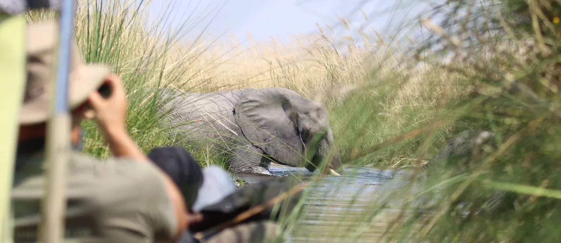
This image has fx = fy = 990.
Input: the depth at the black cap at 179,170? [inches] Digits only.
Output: 106.9
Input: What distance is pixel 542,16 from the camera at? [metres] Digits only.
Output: 2.740
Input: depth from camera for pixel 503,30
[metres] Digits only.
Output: 2.832
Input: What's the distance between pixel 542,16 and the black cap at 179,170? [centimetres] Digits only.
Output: 108.8
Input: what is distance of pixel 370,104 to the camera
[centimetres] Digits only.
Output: 278.3
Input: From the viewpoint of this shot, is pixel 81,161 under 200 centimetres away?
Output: No
